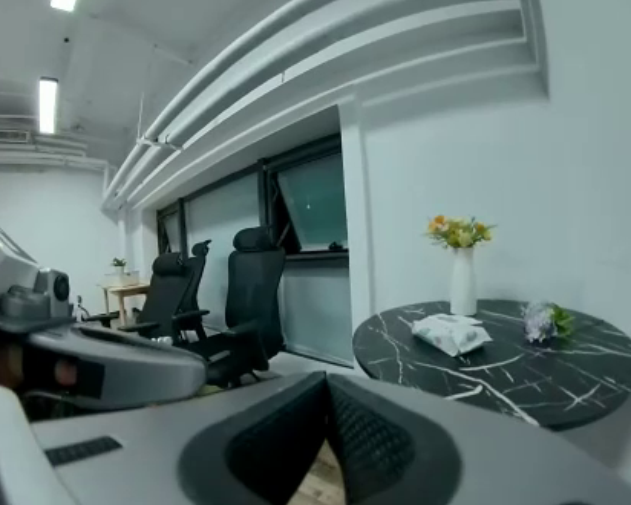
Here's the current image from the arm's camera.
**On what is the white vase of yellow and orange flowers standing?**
A round black marble-patterned table

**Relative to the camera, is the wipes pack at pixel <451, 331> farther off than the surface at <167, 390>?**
Yes.

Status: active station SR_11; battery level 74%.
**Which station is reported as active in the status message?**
The active station is reported as SR_11.

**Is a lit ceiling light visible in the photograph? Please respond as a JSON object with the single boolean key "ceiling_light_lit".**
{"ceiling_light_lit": true}

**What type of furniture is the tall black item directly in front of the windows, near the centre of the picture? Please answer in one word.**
Chair

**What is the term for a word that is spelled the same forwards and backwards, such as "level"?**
Such a word is called a palindrome.

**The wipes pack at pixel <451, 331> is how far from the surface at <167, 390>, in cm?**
55.2cm.

